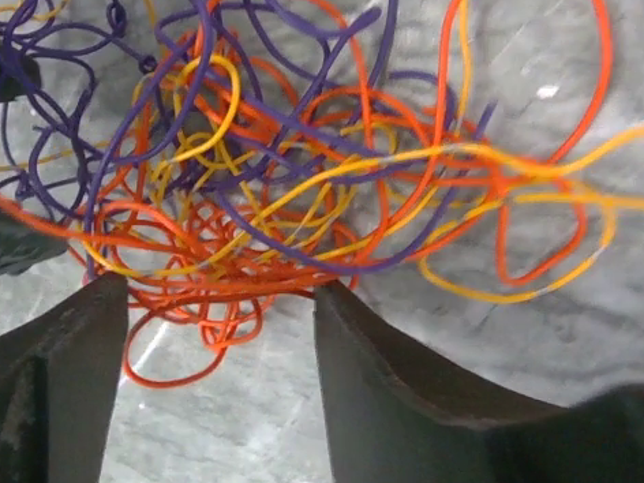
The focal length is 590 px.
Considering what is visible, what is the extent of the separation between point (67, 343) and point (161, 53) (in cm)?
11.7

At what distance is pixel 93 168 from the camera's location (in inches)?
7.88

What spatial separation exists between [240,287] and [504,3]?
0.095m

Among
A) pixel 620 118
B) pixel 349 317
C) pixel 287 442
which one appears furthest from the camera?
pixel 287 442

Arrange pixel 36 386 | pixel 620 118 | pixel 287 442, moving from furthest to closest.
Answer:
pixel 287 442
pixel 620 118
pixel 36 386

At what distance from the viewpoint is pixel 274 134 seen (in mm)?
161

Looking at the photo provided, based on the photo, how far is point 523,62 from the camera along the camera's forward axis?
0.148m

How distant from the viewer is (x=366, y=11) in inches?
6.20

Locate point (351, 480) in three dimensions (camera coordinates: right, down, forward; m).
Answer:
(0.004, 0.040, 0.103)

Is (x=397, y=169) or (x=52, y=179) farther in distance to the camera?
(x=52, y=179)

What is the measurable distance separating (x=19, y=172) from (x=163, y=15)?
8.8 centimetres

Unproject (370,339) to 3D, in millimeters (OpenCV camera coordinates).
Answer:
(8, 16, 100)

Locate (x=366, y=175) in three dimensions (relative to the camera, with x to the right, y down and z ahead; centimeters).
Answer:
(1.1, -1.8, 16.1)

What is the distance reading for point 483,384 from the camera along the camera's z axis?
8.5 centimetres

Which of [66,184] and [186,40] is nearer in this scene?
[186,40]

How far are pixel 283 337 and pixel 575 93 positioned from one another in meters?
0.107

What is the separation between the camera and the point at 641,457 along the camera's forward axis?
0.037 m

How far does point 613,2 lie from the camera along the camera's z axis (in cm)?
13.9

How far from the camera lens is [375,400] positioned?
85mm

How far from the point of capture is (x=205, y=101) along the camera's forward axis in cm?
16.0

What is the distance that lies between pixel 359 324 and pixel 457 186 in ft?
0.209

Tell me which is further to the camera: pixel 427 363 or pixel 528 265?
pixel 528 265

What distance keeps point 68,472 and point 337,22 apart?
127 mm
